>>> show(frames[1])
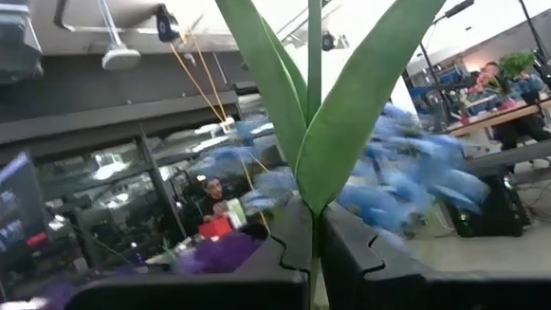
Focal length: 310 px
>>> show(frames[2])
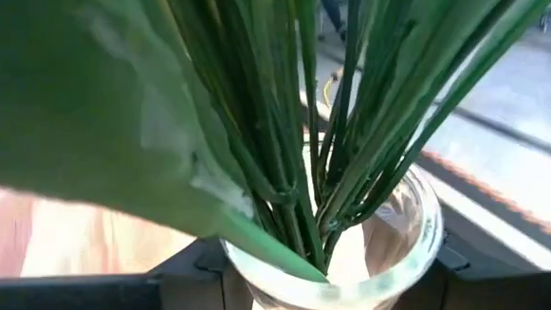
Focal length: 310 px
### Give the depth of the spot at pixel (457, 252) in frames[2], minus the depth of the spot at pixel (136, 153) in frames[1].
-3.66 m

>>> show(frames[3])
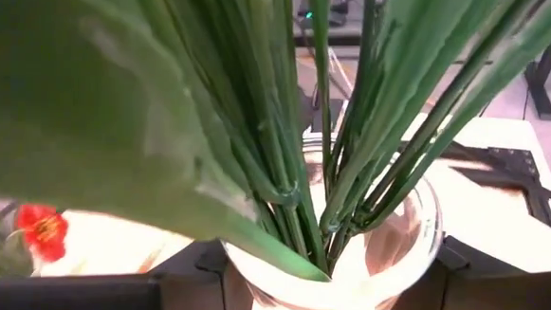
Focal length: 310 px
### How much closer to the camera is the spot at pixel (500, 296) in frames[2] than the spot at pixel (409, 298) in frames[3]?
0.03 m

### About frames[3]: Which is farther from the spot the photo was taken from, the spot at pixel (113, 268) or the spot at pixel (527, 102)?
the spot at pixel (527, 102)

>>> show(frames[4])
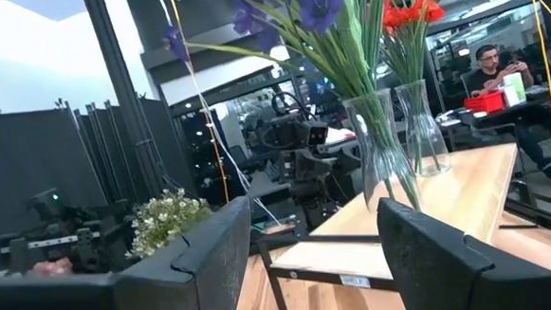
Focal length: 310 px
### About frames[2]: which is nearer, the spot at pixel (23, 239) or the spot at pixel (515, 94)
the spot at pixel (23, 239)

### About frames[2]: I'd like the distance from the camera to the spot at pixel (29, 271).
0.29 m

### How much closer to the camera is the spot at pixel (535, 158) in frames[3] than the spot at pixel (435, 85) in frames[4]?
3.30 m

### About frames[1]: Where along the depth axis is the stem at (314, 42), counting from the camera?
0.11 m

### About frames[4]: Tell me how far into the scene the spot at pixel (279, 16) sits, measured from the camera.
0.27 m

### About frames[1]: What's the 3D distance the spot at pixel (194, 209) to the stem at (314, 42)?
3.93 m

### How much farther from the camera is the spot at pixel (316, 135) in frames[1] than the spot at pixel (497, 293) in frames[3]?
0.05 m

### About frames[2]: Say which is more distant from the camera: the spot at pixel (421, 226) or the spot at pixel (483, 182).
the spot at pixel (483, 182)

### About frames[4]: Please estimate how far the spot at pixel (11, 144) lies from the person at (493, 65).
3.99 m

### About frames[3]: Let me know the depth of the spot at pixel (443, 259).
0.06 m

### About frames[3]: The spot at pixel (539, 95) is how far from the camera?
2.10 m

